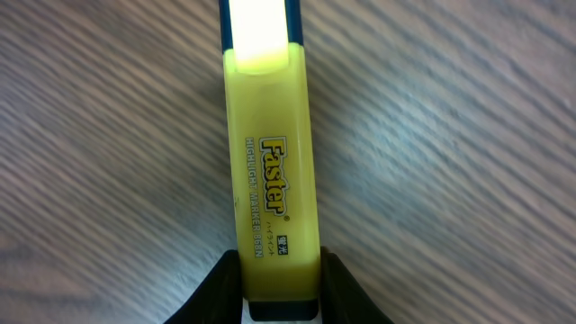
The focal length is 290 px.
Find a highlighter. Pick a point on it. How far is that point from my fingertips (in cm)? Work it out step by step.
Where the fingertips would meet: at (285, 267), depth ≈ 9.5 cm
Highlighter: at (263, 49), depth ≈ 8.0 cm
Forward = object depth - fingertip depth = 8.0 - 9.5 = -1.5 cm
Right of the fingertips ≈ -0.6 cm
Down from the fingertips ≈ -6.6 cm
Distance = √(forward² + right² + down²) = √((-1.5)² + (-0.6)² + (-6.6)²) = 6.8 cm
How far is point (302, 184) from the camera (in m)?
0.082
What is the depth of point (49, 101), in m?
0.102
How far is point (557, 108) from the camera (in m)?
0.092
